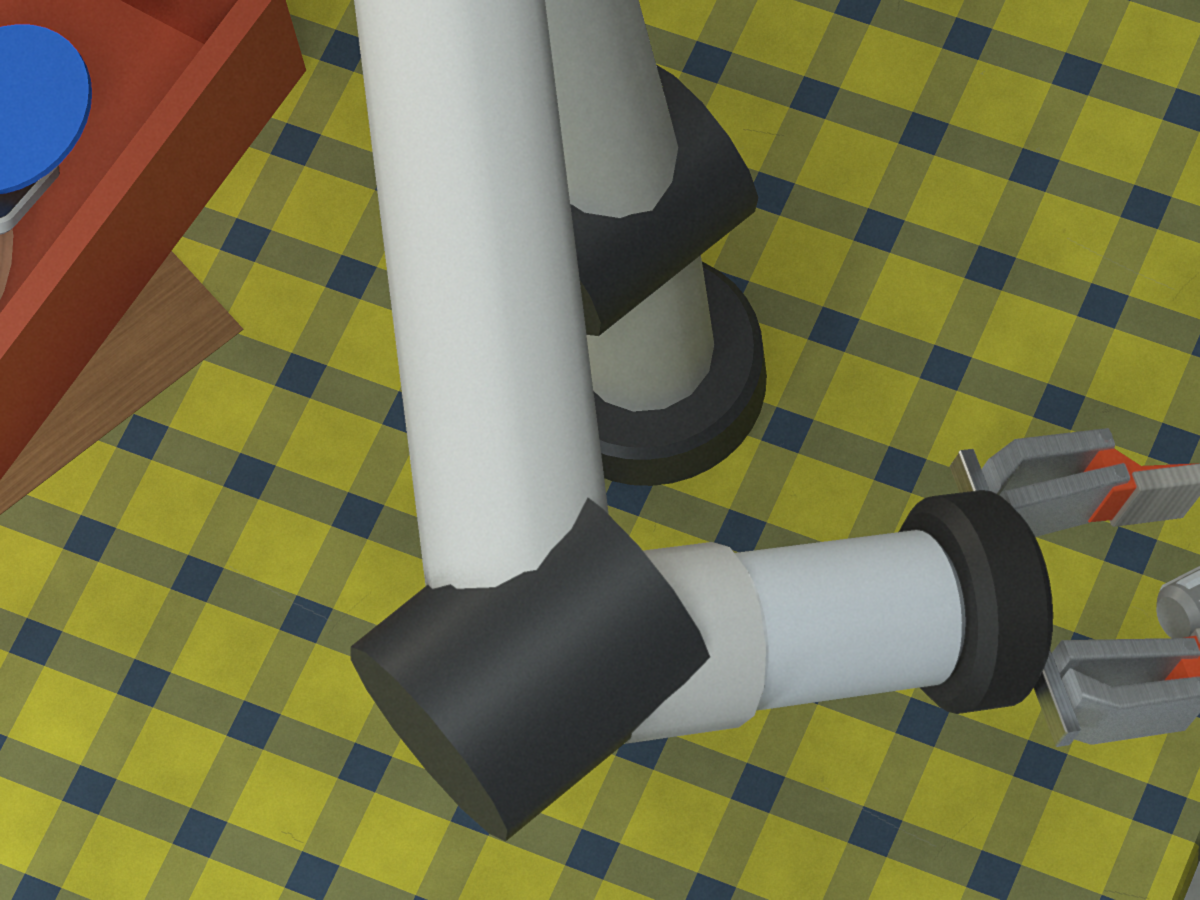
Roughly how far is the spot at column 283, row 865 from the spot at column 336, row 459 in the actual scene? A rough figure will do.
0.2 m

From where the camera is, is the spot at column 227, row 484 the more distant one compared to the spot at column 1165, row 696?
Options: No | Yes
Yes

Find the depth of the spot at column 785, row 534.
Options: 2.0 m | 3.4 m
2.0 m

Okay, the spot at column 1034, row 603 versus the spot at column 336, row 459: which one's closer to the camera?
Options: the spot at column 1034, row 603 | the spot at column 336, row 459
the spot at column 1034, row 603

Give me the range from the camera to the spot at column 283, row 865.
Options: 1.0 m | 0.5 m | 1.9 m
1.9 m

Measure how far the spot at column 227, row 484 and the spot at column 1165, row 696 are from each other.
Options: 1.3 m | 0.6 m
0.6 m

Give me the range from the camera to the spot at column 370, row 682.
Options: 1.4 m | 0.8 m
1.4 m

